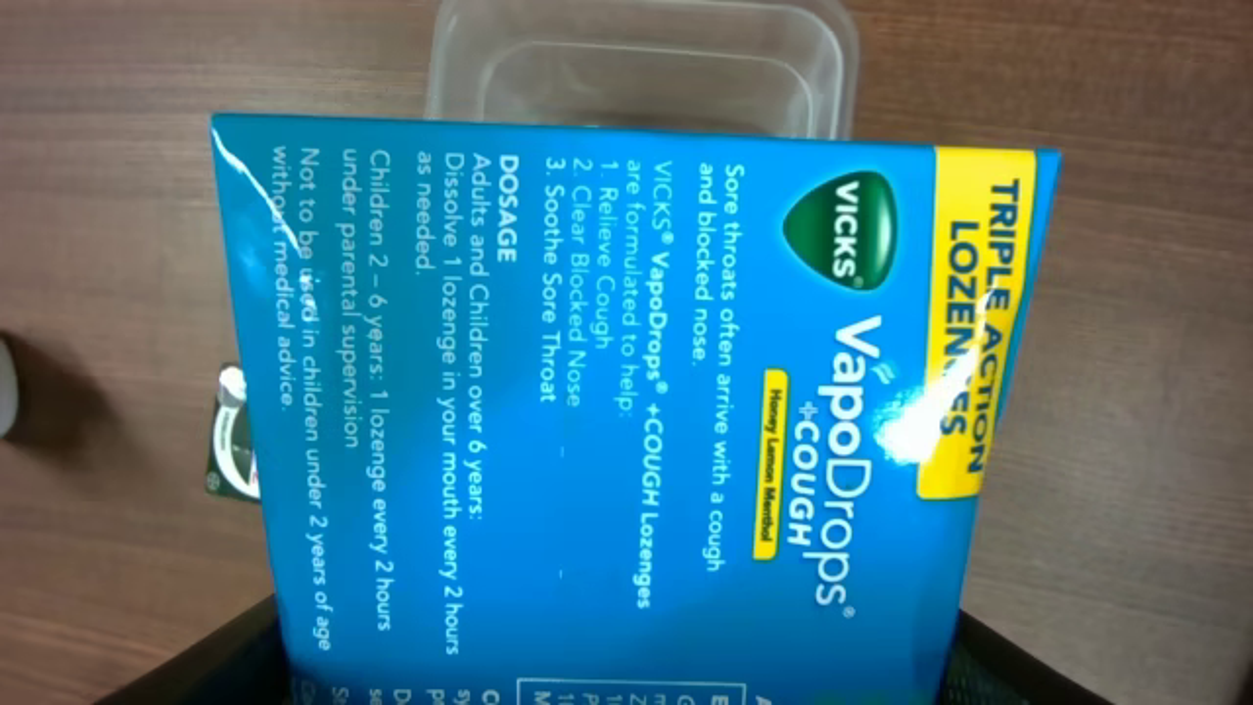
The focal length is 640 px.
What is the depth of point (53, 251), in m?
0.337
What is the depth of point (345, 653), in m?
0.067
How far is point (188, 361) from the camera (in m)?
0.330
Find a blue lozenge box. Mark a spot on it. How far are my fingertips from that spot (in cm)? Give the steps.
Where the fingertips would meet: at (619, 583), depth ≈ 9.5 cm
Blue lozenge box: at (629, 349), depth ≈ 6.1 cm
Ahead = object depth - fingertip depth = 6.1 - 9.5 = -3.4 cm
Right of the fingertips ≈ 0.1 cm
Down from the fingertips ≈ -3.5 cm
Total distance = √(ahead² + right² + down²) = √((-3.4)² + 0.1² + (-3.5)²) = 4.9 cm
